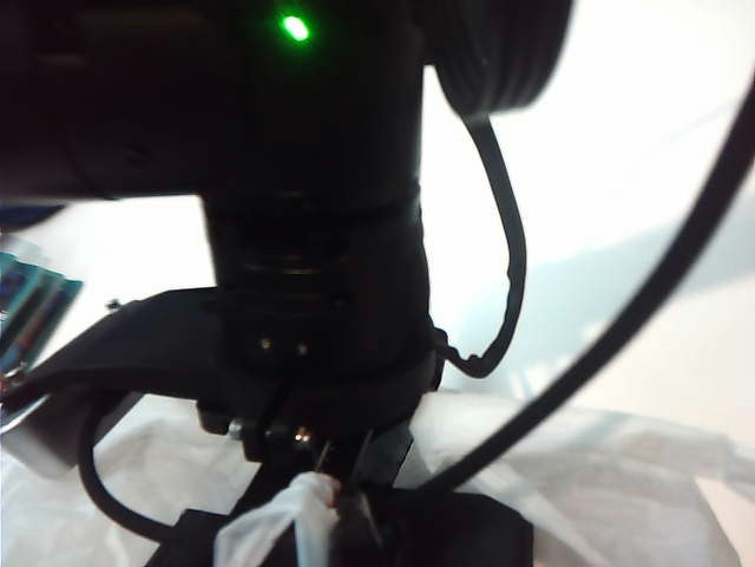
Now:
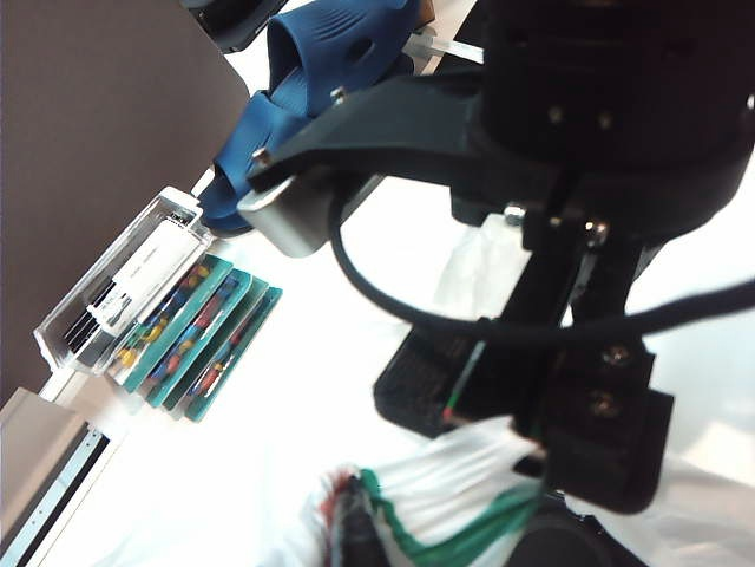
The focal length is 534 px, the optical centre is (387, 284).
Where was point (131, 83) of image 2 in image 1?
out of view
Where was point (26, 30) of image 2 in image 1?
out of view
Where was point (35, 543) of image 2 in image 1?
out of view
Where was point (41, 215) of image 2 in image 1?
out of view
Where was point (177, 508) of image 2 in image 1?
out of view
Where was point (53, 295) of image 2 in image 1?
out of view
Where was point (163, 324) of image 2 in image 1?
out of view
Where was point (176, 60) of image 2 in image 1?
out of view
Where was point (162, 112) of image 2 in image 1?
out of view
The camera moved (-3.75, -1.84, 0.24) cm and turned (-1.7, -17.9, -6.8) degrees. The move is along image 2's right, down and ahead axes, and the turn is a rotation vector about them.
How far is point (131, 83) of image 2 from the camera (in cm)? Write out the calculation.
In image 1: out of view, so can't triangulate
Depth ≈ 53.4 cm
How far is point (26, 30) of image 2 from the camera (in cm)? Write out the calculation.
In image 1: out of view, so can't triangulate
Depth ≈ 46.3 cm
